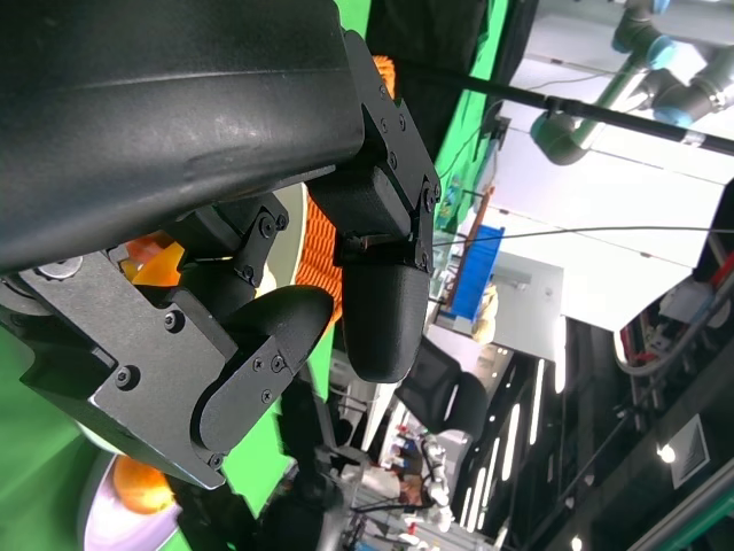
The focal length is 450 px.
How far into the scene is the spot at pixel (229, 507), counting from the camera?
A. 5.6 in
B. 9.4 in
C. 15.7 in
B. 9.4 in
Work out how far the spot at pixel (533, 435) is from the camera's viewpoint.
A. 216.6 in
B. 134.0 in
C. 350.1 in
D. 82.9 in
A. 216.6 in
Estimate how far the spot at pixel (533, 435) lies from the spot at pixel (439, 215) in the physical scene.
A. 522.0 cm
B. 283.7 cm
A. 522.0 cm
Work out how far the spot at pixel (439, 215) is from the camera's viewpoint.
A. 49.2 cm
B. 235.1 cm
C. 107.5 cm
C. 107.5 cm
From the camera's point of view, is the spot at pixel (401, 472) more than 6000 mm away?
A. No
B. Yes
A. No
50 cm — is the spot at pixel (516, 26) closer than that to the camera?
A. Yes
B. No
B. No
